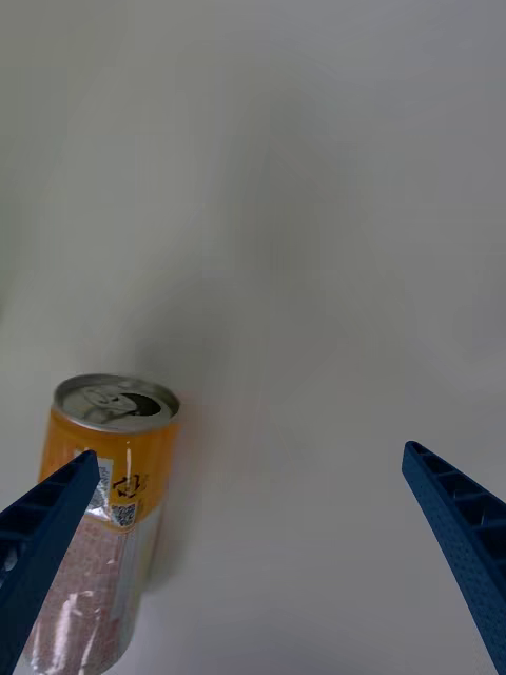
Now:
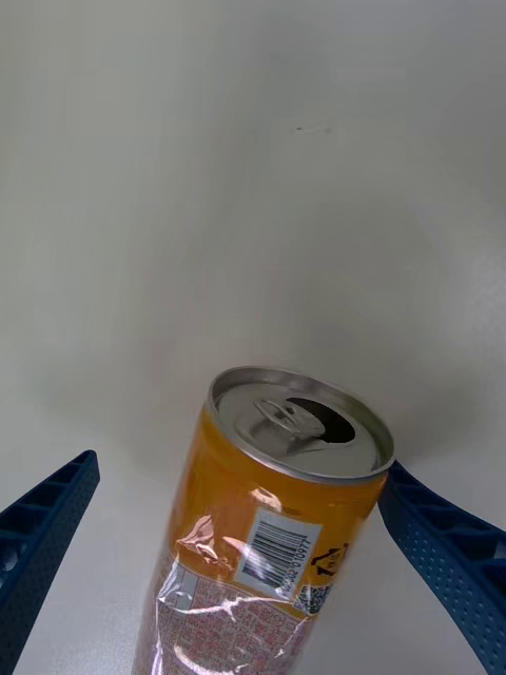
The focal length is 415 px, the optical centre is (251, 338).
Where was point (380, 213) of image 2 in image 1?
[295, 302]
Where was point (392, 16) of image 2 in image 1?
[310, 181]
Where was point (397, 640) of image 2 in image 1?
[288, 621]
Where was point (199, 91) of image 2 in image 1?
[184, 203]
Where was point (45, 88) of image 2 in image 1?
[79, 181]
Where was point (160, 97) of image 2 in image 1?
[157, 202]
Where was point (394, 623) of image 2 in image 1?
[287, 607]
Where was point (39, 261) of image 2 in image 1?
[54, 298]
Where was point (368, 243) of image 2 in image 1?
[286, 321]
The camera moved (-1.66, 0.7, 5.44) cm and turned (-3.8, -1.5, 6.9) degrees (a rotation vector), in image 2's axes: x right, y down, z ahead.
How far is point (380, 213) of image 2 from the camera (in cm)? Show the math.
In image 1: (295, 302)
Lens distortion: small
Without the rotation = (295, 302) rotated by (3.8, 1.5, -6.9) degrees = (300, 268)
Disparity in x = 300 - 380 = -80 px
Pixels from centre = 300 - 251 = 49 px
Depth = (focal length * move right - pixels from centre * move ahead) / disparity = (415 * (-1.66) - 49 * 5.44) / (-80) = (-688.9 - 266.56) / (-80) = -955.46 / (-80) = 11.9 cm
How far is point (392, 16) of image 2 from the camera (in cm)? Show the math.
In image 1: (310, 181)
Lens distortion: small
Without the rotation = (310, 181) rotated by (3.8, 1.5, -6.9) degrees = (301, 141)
Disparity in y = 141 - 16 = 125 px
Pixels from centre = 141 - 338 = -197 px
Depth = (focal length * move down - pixels from centre * move ahead) / disparity = (415 * 0.7 - (-197) * 5.44) / 125 = (290.5 - (-1071.68)) / 125 = 1362.18 / 125 = 10.9 cm
